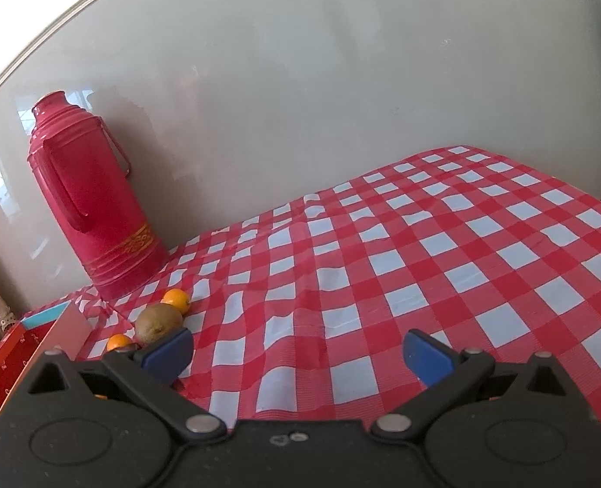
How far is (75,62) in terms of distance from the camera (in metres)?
0.455

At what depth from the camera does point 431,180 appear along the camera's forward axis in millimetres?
454

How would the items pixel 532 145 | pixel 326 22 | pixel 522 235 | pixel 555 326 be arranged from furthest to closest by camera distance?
pixel 532 145
pixel 326 22
pixel 522 235
pixel 555 326

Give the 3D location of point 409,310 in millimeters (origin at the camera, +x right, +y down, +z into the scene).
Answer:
(89, 54, 250)

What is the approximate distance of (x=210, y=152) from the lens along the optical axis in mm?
560

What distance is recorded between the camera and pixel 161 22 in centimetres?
44.9

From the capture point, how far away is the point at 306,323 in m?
0.266

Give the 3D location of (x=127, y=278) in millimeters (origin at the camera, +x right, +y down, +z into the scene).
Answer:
(-289, 56, 485)

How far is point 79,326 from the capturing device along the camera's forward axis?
397 millimetres

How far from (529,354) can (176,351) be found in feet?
0.676

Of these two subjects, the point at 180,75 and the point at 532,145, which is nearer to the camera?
the point at 180,75

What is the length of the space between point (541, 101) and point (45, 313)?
1061mm

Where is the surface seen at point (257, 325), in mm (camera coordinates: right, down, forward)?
(-41, 76, 296)

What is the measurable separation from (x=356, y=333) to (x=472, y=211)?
209 mm

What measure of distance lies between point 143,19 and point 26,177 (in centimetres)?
44.4

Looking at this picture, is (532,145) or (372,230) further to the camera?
(532,145)

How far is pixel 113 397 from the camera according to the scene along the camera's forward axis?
7.3cm

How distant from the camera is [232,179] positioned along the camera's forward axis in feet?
1.911

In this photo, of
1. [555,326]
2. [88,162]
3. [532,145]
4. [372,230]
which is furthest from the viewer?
[532,145]

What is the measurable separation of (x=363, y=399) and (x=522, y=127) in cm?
66.7

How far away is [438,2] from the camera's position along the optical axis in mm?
448

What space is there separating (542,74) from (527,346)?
0.677 meters

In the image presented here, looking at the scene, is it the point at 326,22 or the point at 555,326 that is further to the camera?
the point at 326,22
